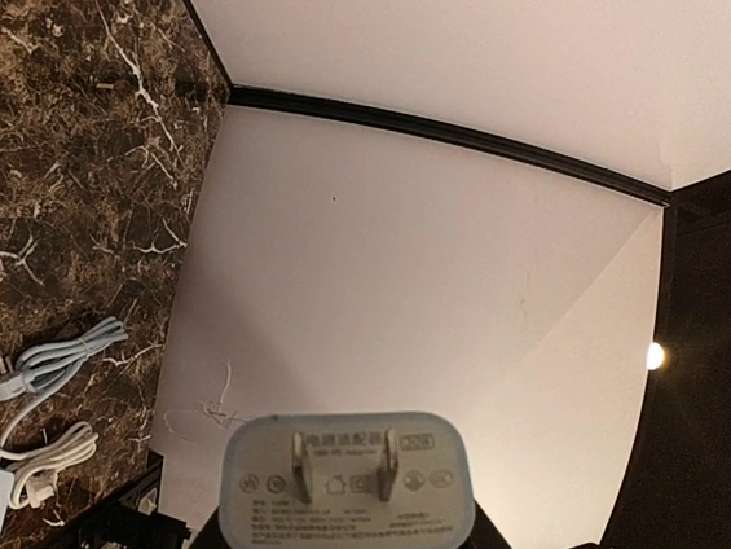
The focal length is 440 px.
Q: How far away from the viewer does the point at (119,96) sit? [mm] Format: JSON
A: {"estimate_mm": 413}
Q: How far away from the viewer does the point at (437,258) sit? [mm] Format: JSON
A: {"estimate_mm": 805}
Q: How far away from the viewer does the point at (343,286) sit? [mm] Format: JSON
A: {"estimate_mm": 791}
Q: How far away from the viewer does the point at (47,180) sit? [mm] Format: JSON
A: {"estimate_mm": 331}
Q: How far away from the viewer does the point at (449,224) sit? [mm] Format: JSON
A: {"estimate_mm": 812}
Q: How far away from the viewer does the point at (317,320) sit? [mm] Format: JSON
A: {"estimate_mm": 784}
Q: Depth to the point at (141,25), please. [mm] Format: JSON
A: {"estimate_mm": 407}
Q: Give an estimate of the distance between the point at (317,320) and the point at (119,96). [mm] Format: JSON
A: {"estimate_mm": 501}
